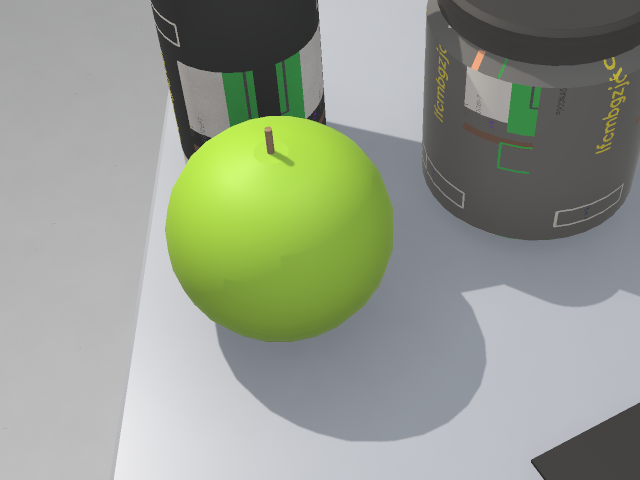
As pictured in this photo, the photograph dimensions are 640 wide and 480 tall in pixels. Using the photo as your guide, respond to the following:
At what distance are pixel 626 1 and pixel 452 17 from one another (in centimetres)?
5.8

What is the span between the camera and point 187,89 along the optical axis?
0.380 m

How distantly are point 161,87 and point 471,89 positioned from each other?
1.406 m

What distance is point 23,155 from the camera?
1605 mm

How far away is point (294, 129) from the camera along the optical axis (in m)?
0.340

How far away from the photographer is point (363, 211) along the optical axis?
1.083 feet

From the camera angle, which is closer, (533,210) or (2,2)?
(533,210)

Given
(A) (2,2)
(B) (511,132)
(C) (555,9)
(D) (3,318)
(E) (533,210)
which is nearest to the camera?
(C) (555,9)

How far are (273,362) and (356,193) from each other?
0.076 m

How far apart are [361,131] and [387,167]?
0.026m

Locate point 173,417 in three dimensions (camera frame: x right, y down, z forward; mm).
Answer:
(-52, 63, 352)

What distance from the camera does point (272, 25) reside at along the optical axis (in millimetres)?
354

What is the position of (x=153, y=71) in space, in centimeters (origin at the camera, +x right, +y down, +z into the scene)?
(-29.0, -29.4, 173.2)

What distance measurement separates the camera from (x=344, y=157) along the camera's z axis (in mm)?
336

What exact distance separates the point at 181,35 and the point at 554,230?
0.160 meters

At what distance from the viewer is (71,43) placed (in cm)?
179.9

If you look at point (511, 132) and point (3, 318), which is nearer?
point (511, 132)

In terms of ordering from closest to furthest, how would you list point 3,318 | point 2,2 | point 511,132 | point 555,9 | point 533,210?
point 555,9
point 511,132
point 533,210
point 3,318
point 2,2

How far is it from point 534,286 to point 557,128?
0.067 metres

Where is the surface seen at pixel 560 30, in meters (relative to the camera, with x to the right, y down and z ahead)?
(0.078, -0.068, 0.322)

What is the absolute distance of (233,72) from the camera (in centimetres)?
36.5

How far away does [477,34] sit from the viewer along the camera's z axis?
1.102 feet
